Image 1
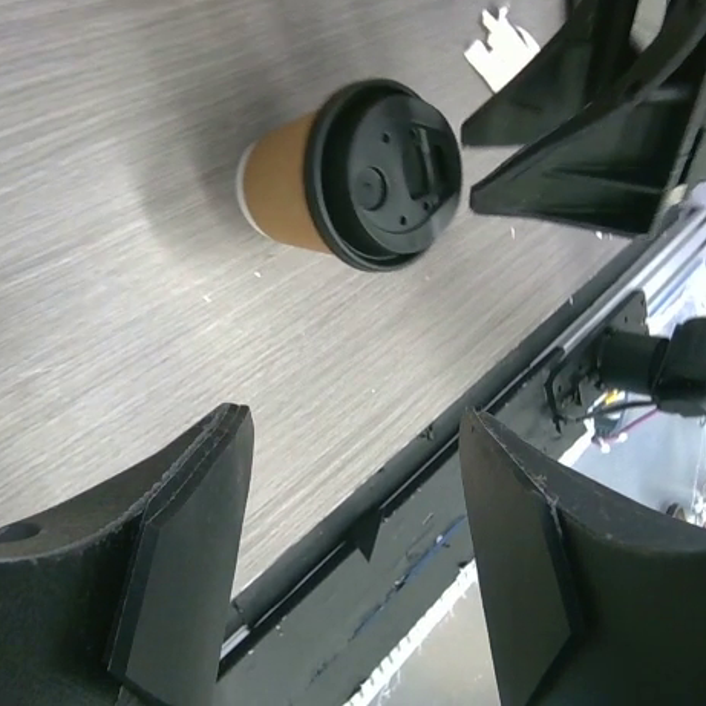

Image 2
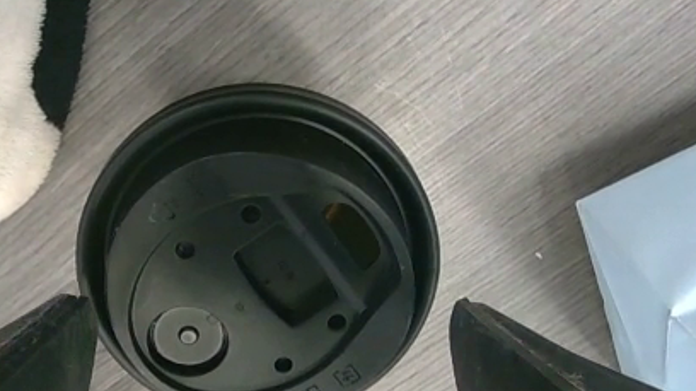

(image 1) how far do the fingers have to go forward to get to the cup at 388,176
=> Approximately 148 mm
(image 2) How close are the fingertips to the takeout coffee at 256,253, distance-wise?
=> Approximately 14 mm
